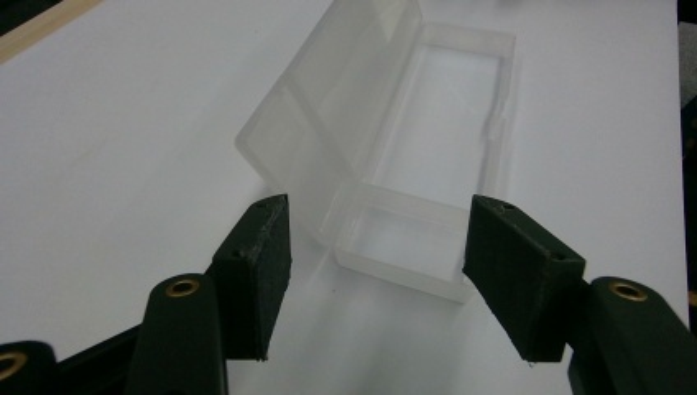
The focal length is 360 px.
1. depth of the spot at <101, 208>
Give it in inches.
8.7 inches.
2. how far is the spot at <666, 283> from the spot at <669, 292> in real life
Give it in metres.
0.004 metres.
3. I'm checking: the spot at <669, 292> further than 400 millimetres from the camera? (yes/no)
No.
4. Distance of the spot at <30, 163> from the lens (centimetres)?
24.4 centimetres.
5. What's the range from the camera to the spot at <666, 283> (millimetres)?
180 millimetres.
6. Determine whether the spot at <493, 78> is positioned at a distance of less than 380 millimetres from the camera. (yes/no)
Yes.
